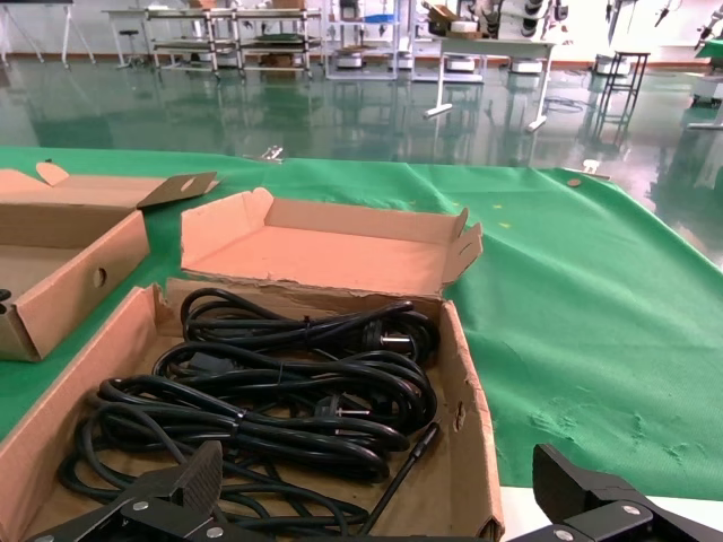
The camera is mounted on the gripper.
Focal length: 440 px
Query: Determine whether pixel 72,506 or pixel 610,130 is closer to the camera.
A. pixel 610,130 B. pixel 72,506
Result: B. pixel 72,506
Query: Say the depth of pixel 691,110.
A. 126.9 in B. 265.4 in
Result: A. 126.9 in
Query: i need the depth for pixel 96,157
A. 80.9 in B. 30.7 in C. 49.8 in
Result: B. 30.7 in
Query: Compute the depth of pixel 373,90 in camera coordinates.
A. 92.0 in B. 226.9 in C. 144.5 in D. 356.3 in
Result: C. 144.5 in
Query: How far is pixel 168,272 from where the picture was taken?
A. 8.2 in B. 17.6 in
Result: B. 17.6 in
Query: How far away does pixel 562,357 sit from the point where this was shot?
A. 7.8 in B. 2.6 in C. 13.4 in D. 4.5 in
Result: C. 13.4 in
